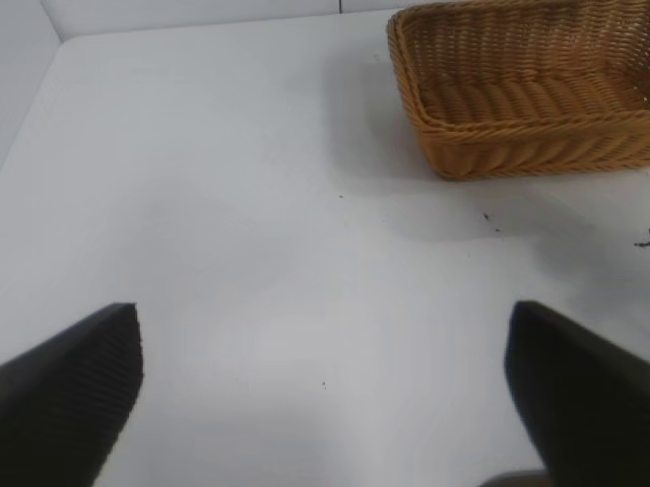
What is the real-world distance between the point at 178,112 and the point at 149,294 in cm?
21.7

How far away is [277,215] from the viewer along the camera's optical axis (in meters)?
0.441

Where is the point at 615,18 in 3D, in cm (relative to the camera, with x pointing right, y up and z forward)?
(27.0, 20.1, 50.2)

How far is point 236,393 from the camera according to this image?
13.70 inches

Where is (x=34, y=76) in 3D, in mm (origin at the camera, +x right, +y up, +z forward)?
(-313, 162, 558)

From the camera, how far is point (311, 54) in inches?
23.16

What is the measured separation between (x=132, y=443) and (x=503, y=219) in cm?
31.7

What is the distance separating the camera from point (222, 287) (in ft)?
1.305

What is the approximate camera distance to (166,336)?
0.375m

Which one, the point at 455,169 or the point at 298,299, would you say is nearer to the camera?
the point at 298,299

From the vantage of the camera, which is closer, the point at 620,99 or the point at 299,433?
the point at 299,433

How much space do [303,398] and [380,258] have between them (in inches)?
4.88

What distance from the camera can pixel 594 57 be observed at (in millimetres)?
528

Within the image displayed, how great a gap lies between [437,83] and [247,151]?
20.1cm

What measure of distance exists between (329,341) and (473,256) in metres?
0.133

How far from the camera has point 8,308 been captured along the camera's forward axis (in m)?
0.391

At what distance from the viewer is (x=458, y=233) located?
1.389ft

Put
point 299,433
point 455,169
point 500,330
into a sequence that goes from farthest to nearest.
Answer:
point 455,169, point 500,330, point 299,433

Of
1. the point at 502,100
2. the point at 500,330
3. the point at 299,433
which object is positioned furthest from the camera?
the point at 502,100

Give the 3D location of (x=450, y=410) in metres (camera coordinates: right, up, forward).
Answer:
(0.077, -0.116, 0.339)

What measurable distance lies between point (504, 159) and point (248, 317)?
0.238 meters

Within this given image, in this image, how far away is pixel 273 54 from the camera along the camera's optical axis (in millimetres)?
590

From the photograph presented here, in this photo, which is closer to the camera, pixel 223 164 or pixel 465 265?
pixel 465 265
